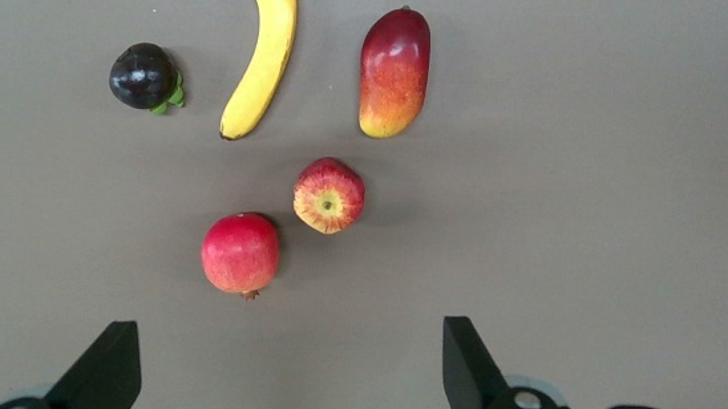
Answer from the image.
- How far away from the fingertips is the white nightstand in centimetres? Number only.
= No white nightstand visible
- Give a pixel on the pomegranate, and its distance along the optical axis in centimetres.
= (241, 254), 48.3 centimetres
